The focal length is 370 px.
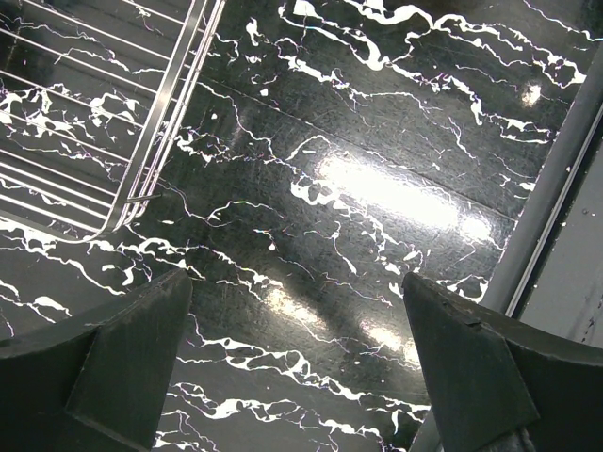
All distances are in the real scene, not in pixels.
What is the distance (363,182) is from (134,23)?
244mm

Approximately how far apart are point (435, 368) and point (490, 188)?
264mm

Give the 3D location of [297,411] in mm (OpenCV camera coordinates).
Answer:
(-5, 170, 342)

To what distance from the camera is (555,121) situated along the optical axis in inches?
12.93

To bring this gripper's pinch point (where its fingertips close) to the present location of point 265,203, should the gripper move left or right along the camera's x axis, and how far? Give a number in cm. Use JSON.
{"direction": "left", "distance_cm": 3.2}

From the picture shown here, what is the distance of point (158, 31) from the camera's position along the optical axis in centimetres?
31.8

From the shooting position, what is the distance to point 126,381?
0.093 metres

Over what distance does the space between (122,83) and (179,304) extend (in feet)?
0.884

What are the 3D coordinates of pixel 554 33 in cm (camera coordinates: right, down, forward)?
(22.4, -17.4, 32.3)

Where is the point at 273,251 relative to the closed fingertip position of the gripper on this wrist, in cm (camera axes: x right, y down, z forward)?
(-2.4, 0.1, 18.3)

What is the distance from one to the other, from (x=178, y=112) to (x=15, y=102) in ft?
0.496

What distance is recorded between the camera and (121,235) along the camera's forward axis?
0.329m

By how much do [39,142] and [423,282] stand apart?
1.150 feet

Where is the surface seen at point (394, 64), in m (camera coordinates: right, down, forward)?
(0.081, -0.146, 0.323)

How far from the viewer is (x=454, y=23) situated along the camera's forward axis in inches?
12.64

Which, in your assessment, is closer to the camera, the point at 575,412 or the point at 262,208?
the point at 575,412

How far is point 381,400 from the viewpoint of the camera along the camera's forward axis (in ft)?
1.126

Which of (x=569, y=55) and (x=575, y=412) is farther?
(x=569, y=55)

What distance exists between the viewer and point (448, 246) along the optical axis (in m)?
0.334

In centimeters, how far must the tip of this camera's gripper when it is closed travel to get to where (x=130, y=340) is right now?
7.0

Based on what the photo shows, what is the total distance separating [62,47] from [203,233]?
20.2 cm

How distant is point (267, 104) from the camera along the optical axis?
323 millimetres

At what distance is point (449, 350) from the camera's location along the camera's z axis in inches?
4.17

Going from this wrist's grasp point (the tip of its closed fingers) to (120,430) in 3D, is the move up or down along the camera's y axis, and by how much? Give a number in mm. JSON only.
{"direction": "down", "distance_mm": 30}

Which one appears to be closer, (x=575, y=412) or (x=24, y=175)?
(x=575, y=412)
